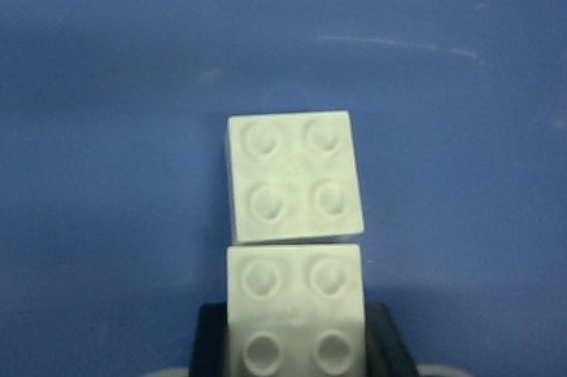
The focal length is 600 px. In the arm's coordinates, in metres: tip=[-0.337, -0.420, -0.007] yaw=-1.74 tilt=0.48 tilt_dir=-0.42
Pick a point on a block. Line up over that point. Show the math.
Block: at (296, 297)
Spot straight below the gripper: (292, 340)
Error right in the image ≈ -0.003 m
Error up in the image ≈ 0.010 m
Image right, in the arm's axes = (cos(yaw), sin(yaw)) = (cos(-1.74), sin(-1.74)) = (-0.168, -0.986)
Image up, in the arm's axes = (-sin(yaw), cos(yaw)) = (0.986, -0.168)
Move = error right × image right + error up × image up = -0.003 × (-0.168, -0.986) + 0.010 × (0.986, -0.168) = (0.010, 0.001) m
Target = tip + move = (-0.337, -0.420) + (0.010, 0.001) = (-0.327, -0.419) m
Distance to move = √(0.010² + 0.001²) = 0.010 m
Already lined up (within 0.02 m)? 0.010 < 0.02, so yes
